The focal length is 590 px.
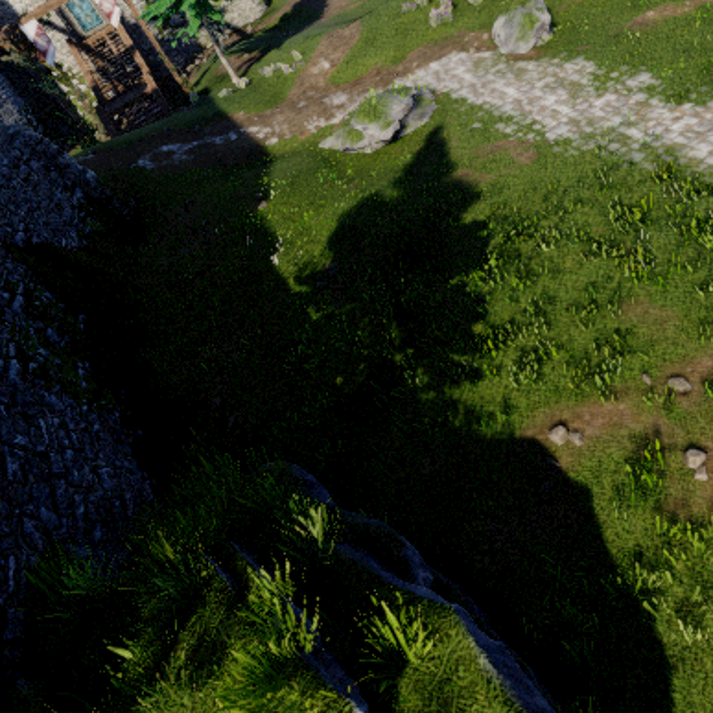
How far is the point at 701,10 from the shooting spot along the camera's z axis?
16.6 m

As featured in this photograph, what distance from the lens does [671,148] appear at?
43.4ft

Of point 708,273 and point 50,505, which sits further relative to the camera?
point 708,273

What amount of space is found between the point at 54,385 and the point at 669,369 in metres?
10.7

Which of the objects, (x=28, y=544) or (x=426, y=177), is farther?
(x=426, y=177)

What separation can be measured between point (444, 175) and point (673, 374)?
9131mm

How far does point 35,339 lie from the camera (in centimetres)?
1149

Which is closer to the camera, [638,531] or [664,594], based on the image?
[664,594]

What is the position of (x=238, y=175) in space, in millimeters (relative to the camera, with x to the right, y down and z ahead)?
(-4213, -6591, 20656)

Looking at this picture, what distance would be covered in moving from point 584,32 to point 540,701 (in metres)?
20.3

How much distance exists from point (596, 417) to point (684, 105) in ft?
31.0

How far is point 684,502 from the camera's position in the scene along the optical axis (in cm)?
839

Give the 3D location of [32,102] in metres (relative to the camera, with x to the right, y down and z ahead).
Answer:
(-21.80, -17.29, 38.35)

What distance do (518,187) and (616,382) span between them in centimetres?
682

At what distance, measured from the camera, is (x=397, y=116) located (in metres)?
19.1

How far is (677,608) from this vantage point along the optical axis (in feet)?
25.2

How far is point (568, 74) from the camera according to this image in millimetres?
17398

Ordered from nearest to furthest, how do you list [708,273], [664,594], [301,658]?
1. [301,658]
2. [664,594]
3. [708,273]

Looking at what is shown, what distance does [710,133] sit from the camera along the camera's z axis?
13.0 metres

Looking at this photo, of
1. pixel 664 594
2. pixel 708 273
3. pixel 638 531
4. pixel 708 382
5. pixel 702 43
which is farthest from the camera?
pixel 702 43

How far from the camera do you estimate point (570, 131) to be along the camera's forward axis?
607 inches

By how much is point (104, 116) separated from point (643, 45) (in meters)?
25.5

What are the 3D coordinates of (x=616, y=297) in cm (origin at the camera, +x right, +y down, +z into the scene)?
(495, -118, 1105)
